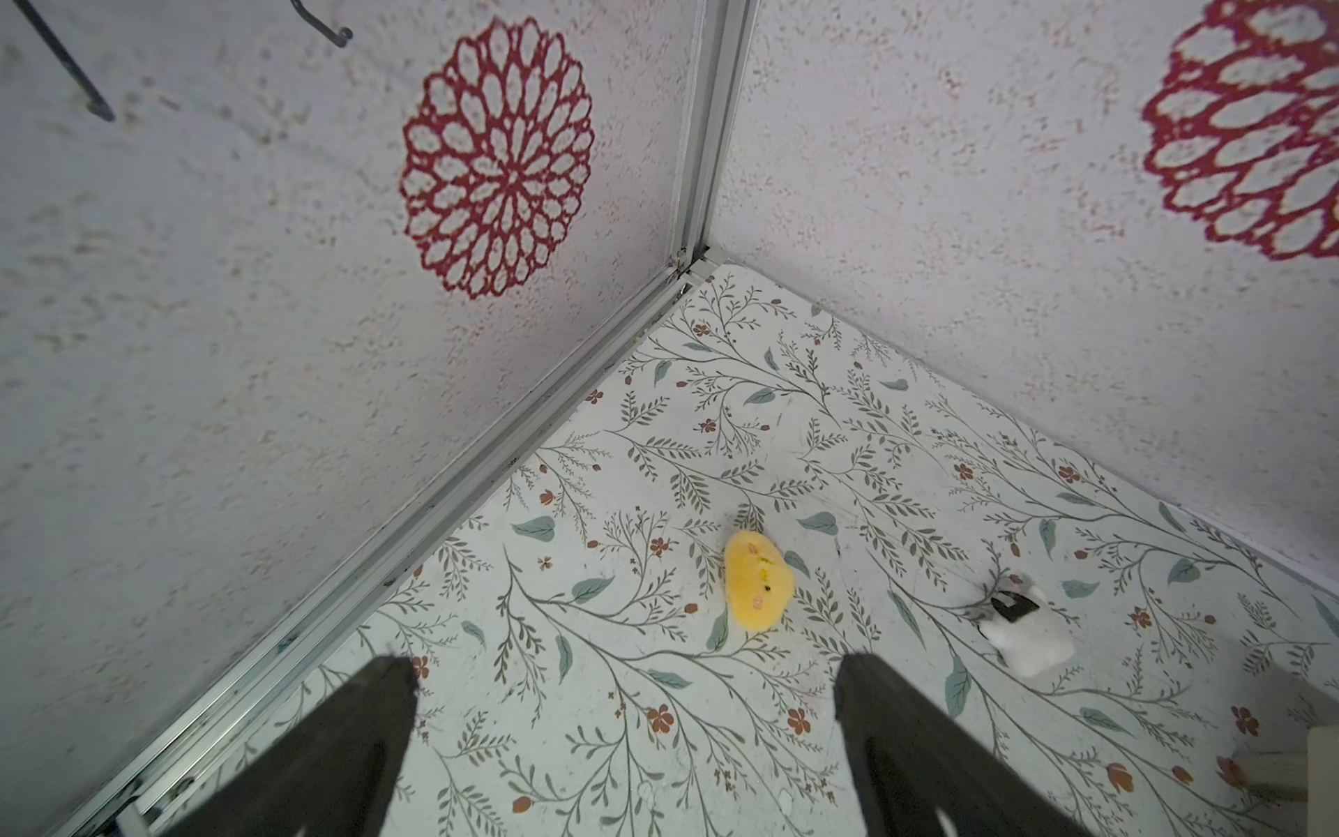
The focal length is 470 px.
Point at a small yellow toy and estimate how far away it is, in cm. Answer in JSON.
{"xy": [760, 579], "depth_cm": 32.1}
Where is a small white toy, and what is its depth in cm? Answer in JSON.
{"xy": [1025, 629], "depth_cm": 31.4}
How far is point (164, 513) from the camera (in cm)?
25.4
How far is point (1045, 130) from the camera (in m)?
0.34
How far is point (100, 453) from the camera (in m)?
0.22
